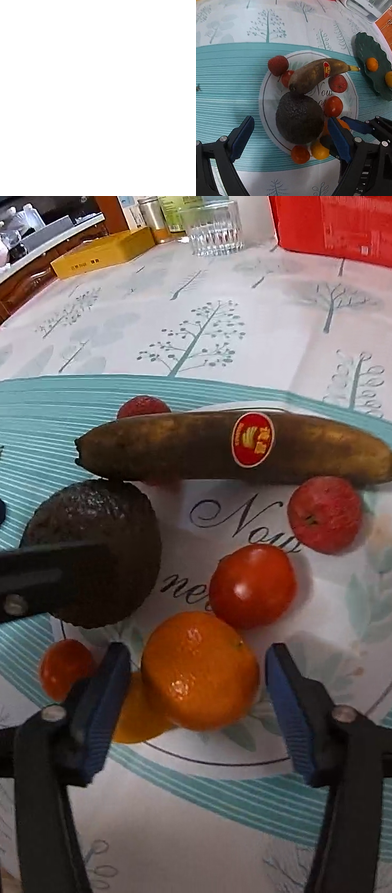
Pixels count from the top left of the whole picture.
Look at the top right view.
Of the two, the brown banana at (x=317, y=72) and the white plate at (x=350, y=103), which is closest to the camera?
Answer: the brown banana
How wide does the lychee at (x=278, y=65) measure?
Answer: about 31 mm
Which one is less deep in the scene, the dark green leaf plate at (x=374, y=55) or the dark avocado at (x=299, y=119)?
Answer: the dark avocado
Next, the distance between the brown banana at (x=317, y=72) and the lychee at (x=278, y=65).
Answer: about 57 mm
